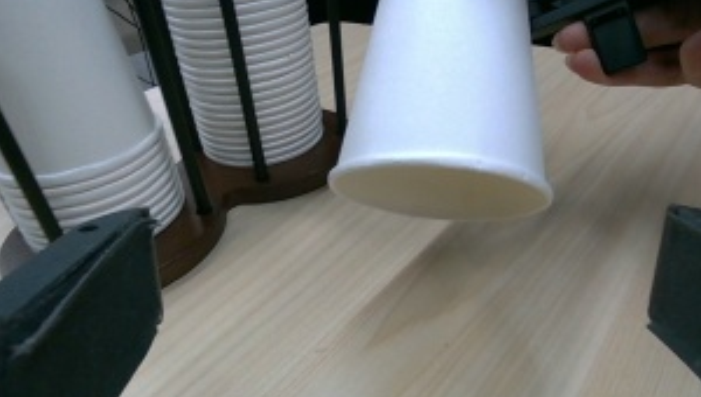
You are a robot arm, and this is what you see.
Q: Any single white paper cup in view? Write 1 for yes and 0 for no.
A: 1
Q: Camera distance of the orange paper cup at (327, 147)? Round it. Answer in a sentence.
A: This image doesn't seem to have an orange paper cup in it.
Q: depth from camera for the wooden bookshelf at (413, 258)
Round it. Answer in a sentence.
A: This image doesn't seem to have a wooden bookshelf in it.
